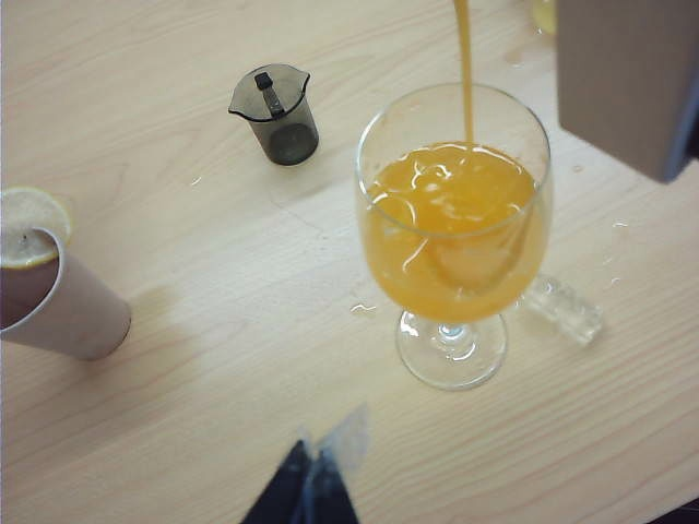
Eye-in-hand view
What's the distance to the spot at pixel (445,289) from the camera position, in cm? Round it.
19 cm, roughly.

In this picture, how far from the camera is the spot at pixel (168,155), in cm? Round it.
46 cm, roughly.

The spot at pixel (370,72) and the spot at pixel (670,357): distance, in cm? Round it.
I'd say 34 cm.

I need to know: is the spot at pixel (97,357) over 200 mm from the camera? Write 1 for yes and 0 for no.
1

